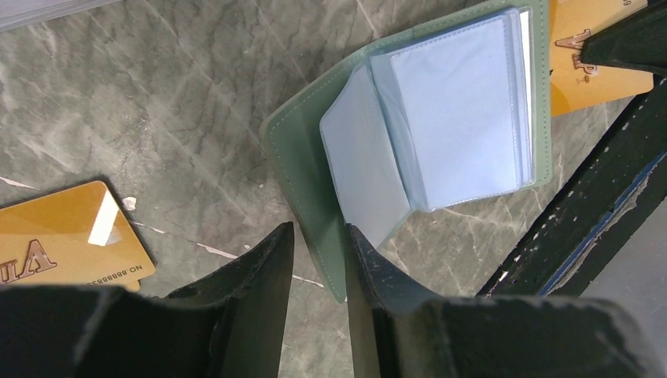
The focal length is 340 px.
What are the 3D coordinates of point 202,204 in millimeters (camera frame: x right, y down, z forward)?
(-64, 7, 167)

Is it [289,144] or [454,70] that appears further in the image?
[454,70]

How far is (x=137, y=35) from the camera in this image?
0.429ft

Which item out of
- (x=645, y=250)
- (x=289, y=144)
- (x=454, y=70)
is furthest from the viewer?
(x=645, y=250)

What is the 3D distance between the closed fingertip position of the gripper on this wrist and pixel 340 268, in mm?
29

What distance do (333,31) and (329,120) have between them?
4.6 cm

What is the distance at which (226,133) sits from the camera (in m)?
0.157

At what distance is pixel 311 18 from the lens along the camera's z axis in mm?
149

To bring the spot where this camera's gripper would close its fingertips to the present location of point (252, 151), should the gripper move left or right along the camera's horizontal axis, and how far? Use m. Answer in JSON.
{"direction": "left", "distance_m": 0.033}

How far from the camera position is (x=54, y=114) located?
0.433 feet

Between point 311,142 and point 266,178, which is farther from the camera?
point 266,178

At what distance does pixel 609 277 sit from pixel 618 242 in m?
0.046

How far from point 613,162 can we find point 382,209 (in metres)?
0.215

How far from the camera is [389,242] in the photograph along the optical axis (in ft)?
0.723

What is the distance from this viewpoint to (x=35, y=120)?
5.15 inches

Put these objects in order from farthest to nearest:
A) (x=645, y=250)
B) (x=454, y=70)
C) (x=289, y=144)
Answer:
(x=645, y=250)
(x=454, y=70)
(x=289, y=144)

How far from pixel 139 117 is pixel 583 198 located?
312mm

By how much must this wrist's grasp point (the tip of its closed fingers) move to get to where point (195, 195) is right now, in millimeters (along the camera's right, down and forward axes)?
(-61, -15, 15)

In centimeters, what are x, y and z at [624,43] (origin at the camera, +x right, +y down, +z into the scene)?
(14.6, -7.4, 16.8)

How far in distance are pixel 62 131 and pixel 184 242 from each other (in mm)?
71

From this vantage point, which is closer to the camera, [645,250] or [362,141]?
[362,141]

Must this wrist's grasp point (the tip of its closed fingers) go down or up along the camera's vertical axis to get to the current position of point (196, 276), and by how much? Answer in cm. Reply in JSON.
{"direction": "down", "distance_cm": 2.9}

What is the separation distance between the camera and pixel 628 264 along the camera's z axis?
0.336m

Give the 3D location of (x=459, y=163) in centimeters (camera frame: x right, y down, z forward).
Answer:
(6.7, -1.5, 18.0)

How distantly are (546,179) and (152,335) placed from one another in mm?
209

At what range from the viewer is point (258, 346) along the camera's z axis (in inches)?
3.11

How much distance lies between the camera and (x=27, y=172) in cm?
13.7
